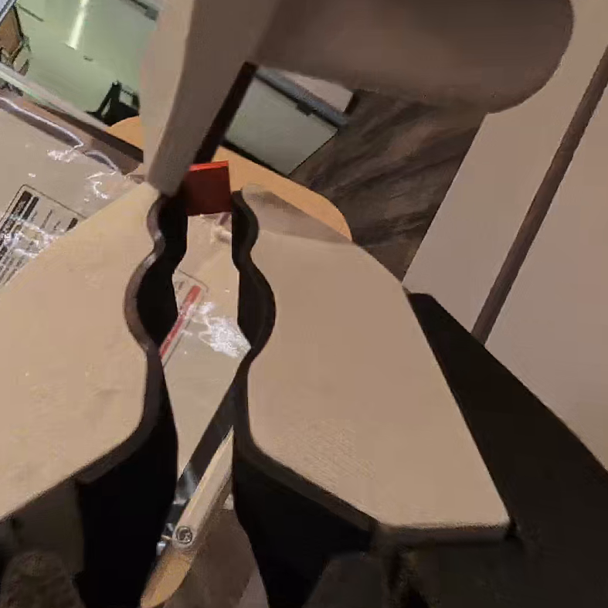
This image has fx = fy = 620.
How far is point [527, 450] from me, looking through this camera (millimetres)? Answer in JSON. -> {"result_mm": 79}
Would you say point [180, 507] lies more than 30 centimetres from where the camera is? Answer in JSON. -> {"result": true}
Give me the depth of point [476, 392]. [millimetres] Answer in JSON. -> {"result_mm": 85}
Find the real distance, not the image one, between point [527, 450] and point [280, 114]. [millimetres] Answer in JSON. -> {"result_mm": 4676}
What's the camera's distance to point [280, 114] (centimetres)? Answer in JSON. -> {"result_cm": 451.4}
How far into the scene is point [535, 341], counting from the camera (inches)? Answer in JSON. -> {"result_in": 18.4}
